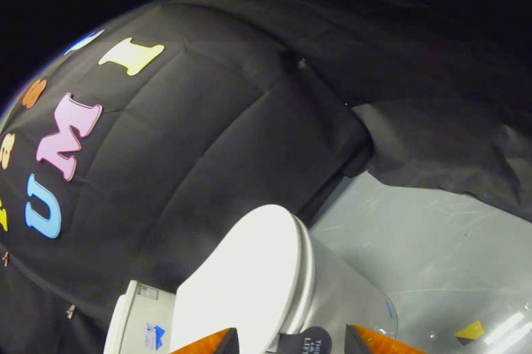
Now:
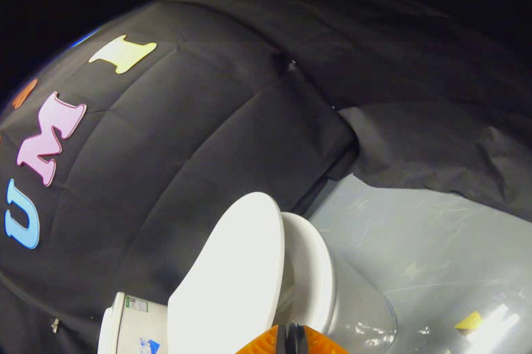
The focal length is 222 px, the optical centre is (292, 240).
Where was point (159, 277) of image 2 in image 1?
[171, 266]
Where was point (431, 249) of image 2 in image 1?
[440, 252]
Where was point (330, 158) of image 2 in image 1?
[344, 155]
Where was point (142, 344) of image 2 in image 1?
[148, 330]
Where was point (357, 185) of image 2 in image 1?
[371, 183]
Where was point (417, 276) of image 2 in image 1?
[423, 279]
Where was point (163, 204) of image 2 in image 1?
[178, 199]
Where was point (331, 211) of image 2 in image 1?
[344, 208]
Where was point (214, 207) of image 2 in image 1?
[227, 201]
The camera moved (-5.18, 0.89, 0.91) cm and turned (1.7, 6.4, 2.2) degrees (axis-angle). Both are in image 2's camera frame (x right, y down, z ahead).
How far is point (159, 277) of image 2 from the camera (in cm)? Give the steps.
Match in image 1: (171, 266)
Lens distortion: too large to triangulate
Depth by eye: about 82.3 cm
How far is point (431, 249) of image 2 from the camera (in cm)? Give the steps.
Match in image 1: (440, 252)
Lens distortion: too large to triangulate
Depth by eye: about 55.5 cm
